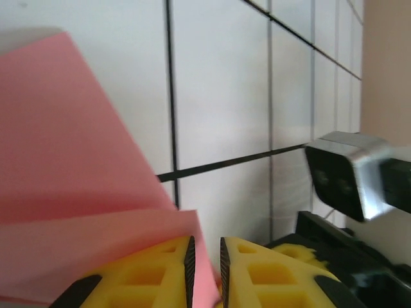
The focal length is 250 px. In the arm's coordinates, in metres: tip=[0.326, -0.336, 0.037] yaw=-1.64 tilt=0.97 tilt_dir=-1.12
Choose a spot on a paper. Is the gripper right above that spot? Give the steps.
Paper: at (65, 161)
Where the gripper would land: (157, 232)
Error right in the image ~ -0.037 m
Error up in the image ~ 0.032 m
Image right, in the arm's axes = (cos(yaw), sin(yaw)) = (cos(-1.64), sin(-1.64)) = (-0.069, -0.998)
Image up, in the arm's axes = (-sin(yaw), cos(yaw)) = (0.998, -0.069)
Move = error right * image right + error up * image up = -0.037 * (-0.069, -0.998) + 0.032 * (0.998, -0.069) = (0.034, 0.035) m
Target = tip + move = (0.326, -0.336) + (0.034, 0.035) = (0.360, -0.301) m
Distance to move = sqrt(0.034**2 + 0.035**2) = 0.049 m
Lined up (within 0.02 m)? 0.049 >= 0.02, so no
